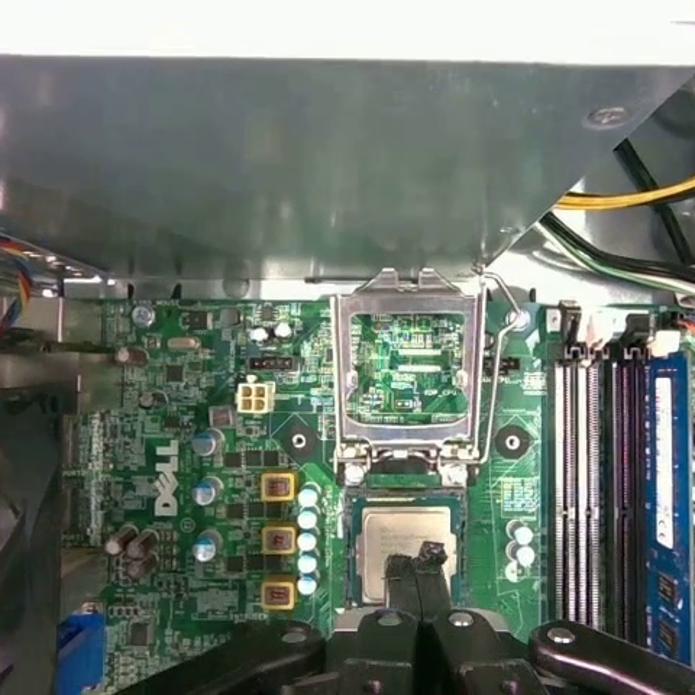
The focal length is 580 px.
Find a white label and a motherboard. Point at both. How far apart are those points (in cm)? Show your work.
White label: at (662, 384), depth ~ 18.4 cm
Motherboard: at (217, 498), depth ~ 20.0 cm
Gap across the image ~ 15.3 cm
Depth gap = 20.0 - 18.4 = 1.6 cm
Distance = sqrt(gap across the image**2 + depth gap**2) = sqrt(15.3**2 + 1.6**2) = 15.4 cm
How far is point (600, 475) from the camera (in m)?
0.20
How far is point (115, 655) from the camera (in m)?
0.20
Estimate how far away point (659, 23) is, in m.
0.06
